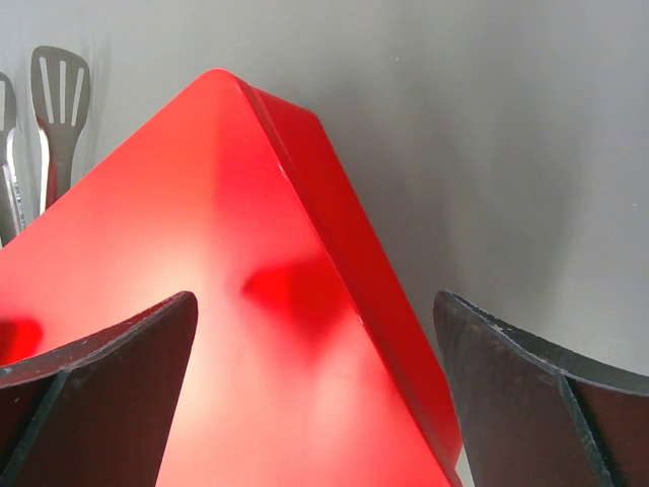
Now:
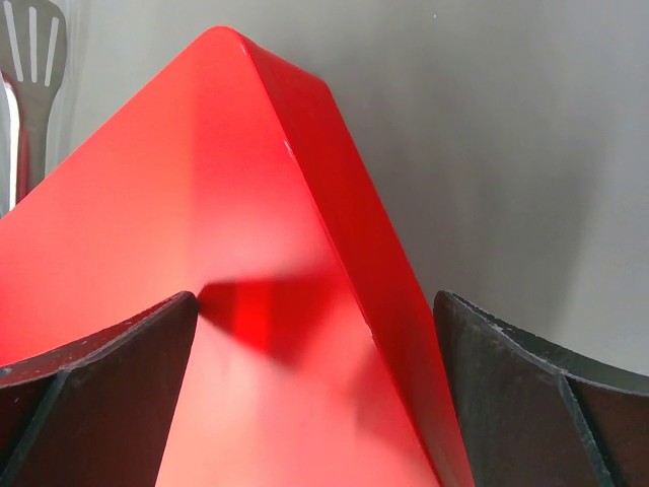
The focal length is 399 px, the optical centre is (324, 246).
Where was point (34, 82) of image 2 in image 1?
[63, 123]
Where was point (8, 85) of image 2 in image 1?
[41, 128]
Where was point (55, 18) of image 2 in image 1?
[81, 69]
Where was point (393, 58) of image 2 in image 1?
[369, 92]
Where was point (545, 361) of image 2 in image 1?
on the gripper
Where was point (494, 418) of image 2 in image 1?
on the gripper
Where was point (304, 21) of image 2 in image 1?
[294, 64]
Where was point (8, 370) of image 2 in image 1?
on the gripper
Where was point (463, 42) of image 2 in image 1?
[426, 77]
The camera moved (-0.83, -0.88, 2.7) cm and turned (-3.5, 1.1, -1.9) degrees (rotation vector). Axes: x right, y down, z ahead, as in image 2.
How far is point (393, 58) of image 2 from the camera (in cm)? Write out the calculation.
In image 1: (369, 92)
Lens distortion: small
Without the rotation = (369, 92) rotated by (3.5, -1.1, 1.9) degrees = (368, 65)
Shift in x = 368 − 393 = -25 px
Pixels from centre = 368 − 324 = 44 px
Depth = (focal length × move right − pixels from centre × move ahead) / shift = (399 × (-0.83) − 44 × 2.7) / (-25) = (-331.17 − 118.8) / (-25) = -449.97 / (-25) = 18.0 cm
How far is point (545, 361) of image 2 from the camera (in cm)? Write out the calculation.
In image 1: it moves with the camera, so can't triangulate
Estimated depth ≈ 8.3 cm
